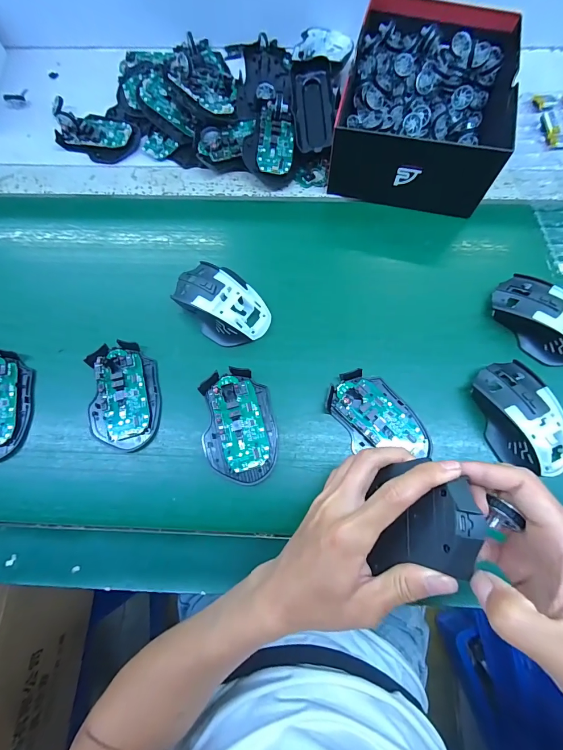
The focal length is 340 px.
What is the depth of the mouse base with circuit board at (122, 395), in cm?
35.9
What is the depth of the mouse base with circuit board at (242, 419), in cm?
34.9
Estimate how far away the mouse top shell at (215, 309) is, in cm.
38.0
